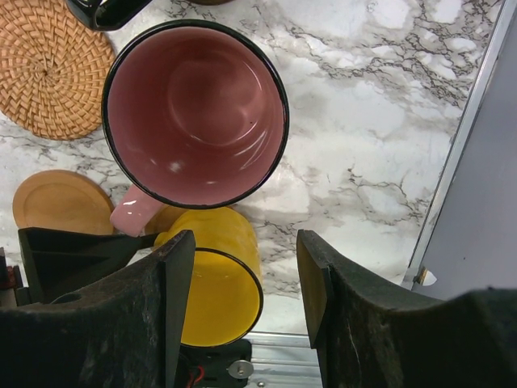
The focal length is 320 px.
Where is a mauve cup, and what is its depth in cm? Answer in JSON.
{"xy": [196, 111], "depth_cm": 25.0}
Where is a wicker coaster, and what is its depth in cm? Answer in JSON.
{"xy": [56, 62], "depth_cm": 24.2}
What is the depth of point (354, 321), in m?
0.065
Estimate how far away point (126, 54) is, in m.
0.134
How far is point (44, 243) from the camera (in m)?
0.207
